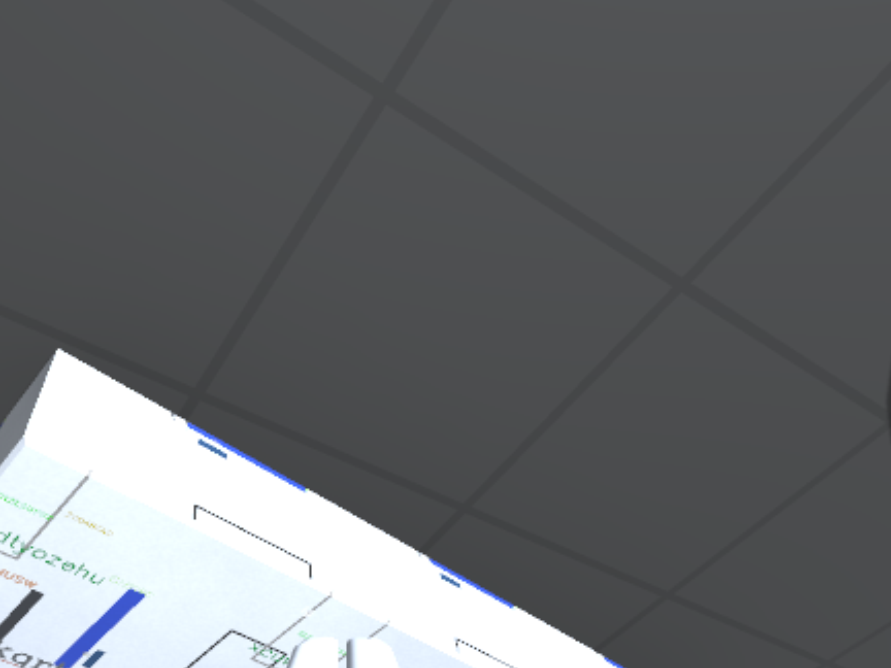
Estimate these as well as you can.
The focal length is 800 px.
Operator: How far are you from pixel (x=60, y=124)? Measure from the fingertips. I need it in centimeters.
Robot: 8.1 cm
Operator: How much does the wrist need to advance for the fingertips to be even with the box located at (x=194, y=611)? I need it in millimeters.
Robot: 27 mm
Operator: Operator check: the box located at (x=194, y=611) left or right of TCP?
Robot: Left
